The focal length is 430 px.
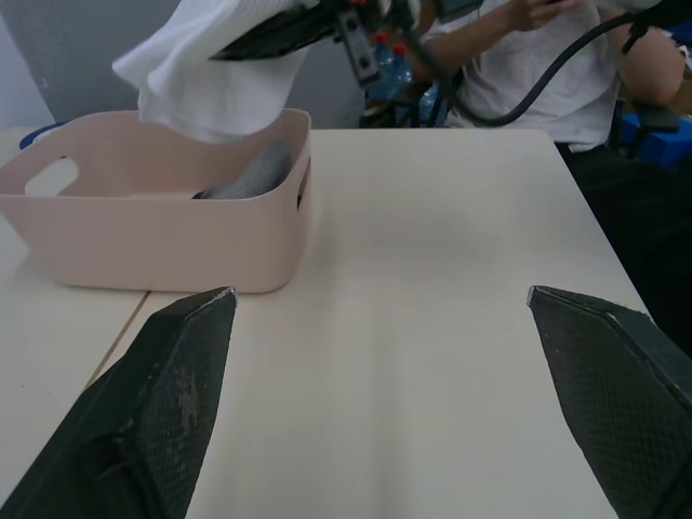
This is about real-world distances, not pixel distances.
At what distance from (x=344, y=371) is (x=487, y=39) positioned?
2.605ft

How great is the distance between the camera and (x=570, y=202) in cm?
42.8

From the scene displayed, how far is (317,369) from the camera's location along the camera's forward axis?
288mm

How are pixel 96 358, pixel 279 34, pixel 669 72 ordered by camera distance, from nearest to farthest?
pixel 279 34 → pixel 96 358 → pixel 669 72

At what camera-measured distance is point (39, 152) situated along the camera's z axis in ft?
1.193

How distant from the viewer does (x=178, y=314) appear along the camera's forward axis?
0.073 meters

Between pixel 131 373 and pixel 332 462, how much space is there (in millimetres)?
203

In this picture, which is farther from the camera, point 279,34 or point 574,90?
point 574,90

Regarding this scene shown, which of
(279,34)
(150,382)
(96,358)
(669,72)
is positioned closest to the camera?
(150,382)

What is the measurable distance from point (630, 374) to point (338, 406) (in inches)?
8.58

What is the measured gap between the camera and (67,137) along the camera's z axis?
39.8 cm

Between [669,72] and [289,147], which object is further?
[669,72]

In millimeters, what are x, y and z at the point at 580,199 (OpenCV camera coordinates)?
(238, -58, 431)

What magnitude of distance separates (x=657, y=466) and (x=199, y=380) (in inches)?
2.83

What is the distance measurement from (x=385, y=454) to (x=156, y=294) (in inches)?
8.99

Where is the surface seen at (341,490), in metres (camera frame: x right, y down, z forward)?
(-0.002, 0.124, 0.226)

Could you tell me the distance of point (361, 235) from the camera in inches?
15.80

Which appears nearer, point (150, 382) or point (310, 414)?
point (150, 382)

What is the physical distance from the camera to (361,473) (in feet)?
0.761

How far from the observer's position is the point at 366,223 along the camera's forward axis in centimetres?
41.5

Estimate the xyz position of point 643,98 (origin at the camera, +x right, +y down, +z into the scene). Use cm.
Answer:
(60.9, -32.1, 86.4)

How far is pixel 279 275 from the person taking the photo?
34.3cm
